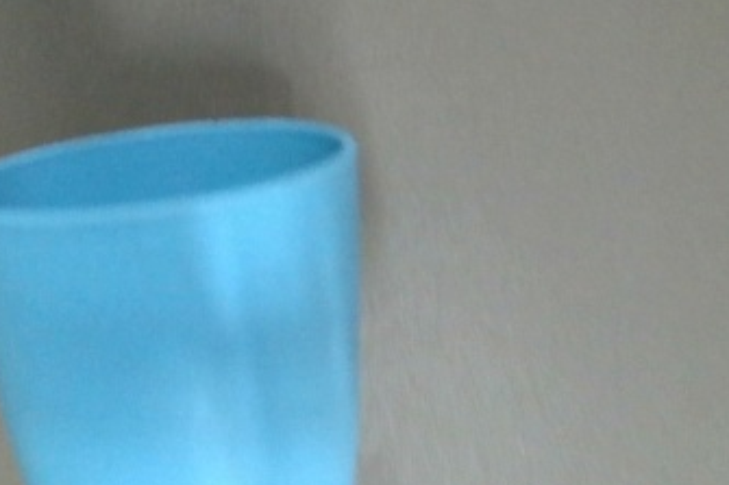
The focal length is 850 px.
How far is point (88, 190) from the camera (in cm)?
19.0
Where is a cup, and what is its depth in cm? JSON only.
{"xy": [159, 277], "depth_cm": 14.7}
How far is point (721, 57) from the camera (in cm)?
20.9
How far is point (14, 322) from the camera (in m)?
0.153
